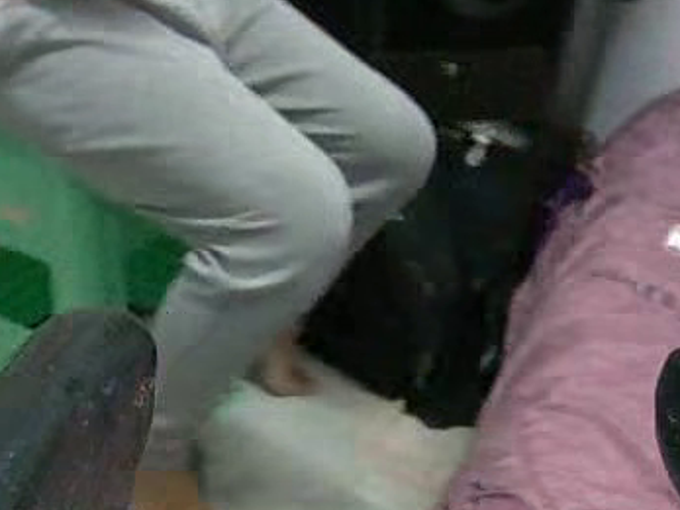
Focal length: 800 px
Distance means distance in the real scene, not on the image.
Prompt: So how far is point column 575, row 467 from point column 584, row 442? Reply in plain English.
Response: Best guess: 32 millimeters.

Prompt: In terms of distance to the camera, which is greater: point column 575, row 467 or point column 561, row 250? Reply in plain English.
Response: The more distant is point column 561, row 250.

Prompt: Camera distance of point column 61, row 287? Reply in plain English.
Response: 979 millimeters, roughly.

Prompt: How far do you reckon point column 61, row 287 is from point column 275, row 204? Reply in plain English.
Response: Estimated: 343 millimeters.

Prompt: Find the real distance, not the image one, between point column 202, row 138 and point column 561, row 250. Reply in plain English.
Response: The distance is about 495 millimeters.

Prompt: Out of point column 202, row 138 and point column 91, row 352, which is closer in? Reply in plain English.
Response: The closer one is point column 91, row 352.

